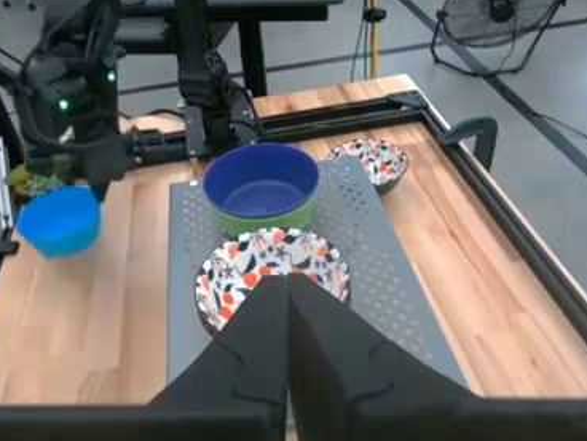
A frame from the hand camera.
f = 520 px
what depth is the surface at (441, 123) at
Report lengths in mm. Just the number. 923
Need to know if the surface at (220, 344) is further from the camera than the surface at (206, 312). No.
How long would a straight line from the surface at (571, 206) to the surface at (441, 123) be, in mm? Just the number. 1362
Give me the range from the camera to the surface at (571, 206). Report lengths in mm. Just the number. 2036
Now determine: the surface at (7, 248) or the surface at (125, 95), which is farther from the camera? surface at (125, 95)
